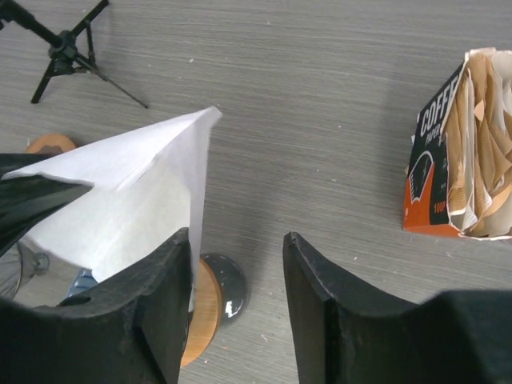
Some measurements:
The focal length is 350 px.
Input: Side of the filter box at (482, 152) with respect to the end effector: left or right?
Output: Hmm, right.
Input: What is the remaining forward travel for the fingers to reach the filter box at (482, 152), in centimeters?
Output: 10.0 centimeters forward.
